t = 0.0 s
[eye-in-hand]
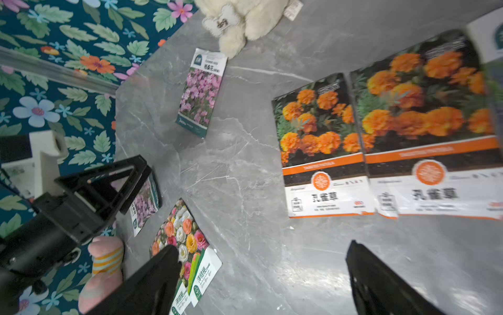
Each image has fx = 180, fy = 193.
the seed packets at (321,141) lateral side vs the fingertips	right
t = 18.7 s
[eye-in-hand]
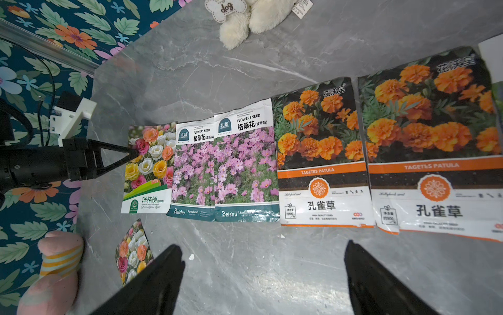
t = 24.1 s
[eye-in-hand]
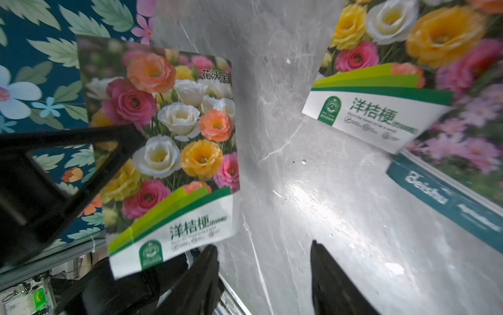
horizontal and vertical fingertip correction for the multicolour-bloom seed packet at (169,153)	8 centimeters left, 2 centimeters up
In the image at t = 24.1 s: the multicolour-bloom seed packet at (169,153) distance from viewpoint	15 centimeters
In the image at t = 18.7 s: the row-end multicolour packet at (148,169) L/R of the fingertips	left
